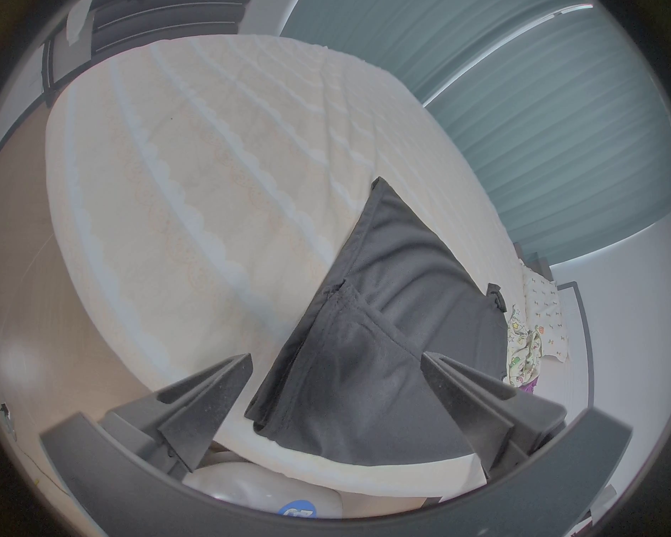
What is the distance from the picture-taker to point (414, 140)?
1.374ft

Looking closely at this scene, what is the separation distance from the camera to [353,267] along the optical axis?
174 millimetres

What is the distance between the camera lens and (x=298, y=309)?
14.4cm

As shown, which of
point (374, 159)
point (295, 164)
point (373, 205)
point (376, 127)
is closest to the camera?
point (295, 164)

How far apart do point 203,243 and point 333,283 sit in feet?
0.356

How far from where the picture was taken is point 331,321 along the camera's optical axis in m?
0.143

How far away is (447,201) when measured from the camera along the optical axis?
1.299 feet

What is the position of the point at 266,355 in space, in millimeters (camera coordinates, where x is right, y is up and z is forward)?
(-50, -63, 121)

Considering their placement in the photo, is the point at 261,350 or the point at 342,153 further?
the point at 342,153

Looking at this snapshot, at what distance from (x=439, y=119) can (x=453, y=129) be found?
0.135m

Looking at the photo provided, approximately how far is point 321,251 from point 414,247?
139mm

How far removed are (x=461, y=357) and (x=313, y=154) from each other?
367 millimetres

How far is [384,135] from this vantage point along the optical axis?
1.054ft

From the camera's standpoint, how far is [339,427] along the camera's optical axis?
0.394 ft

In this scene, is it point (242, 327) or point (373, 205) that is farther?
point (373, 205)

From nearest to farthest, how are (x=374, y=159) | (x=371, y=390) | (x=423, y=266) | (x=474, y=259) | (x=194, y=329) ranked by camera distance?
(x=194, y=329) < (x=371, y=390) < (x=423, y=266) < (x=374, y=159) < (x=474, y=259)

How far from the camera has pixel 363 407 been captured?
13.6 cm

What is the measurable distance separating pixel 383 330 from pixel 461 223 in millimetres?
402

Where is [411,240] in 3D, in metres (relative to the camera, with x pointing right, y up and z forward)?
(0.102, 0.037, 0.236)

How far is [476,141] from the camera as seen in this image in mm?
976

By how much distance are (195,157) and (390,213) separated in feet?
0.730

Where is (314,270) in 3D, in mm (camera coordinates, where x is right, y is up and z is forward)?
(-19, -1, 161)

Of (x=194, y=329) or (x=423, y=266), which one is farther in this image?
(x=423, y=266)
